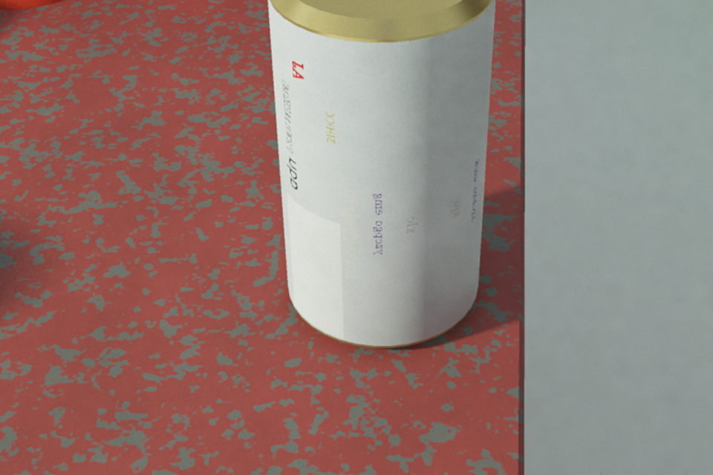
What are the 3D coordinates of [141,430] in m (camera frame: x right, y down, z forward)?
(-0.067, 0.060, 0.366)

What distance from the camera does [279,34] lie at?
0.335 meters

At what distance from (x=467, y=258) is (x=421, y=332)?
2.9 cm

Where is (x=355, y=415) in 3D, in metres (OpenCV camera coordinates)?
(0.000, 0.056, 0.369)

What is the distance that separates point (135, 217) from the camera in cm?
45.2

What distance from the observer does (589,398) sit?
141.5cm

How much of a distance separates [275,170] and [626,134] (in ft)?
4.807

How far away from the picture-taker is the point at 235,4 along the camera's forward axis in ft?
1.931

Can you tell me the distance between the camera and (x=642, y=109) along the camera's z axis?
6.290 ft

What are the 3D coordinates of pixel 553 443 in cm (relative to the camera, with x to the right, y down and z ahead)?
(22.7, 23.8, 136.1)

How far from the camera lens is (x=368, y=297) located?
0.374 meters

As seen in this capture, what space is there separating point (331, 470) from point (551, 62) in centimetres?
176.2

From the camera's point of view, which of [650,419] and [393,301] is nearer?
[393,301]

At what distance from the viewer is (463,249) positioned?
377mm

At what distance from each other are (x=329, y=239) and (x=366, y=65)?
65 mm

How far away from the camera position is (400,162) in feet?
1.122

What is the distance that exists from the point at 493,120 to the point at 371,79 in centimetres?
18.5

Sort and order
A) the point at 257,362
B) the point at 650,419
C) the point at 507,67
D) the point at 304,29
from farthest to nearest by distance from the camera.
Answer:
the point at 650,419, the point at 507,67, the point at 257,362, the point at 304,29

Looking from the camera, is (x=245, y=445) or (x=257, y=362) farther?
(x=257, y=362)

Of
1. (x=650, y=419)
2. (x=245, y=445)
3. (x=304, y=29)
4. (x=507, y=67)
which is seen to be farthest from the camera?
(x=650, y=419)

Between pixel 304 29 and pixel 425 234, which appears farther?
pixel 425 234

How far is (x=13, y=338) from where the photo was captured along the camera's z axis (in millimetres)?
400

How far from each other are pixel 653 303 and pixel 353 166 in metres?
1.269
